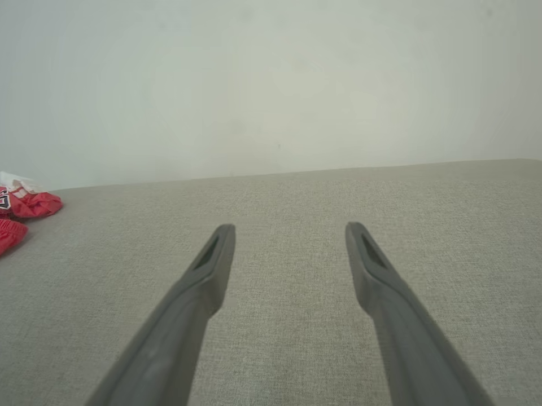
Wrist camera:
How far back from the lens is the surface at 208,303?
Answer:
0.082m
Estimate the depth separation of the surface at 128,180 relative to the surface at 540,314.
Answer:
0.573m
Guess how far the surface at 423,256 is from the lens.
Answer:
0.246m
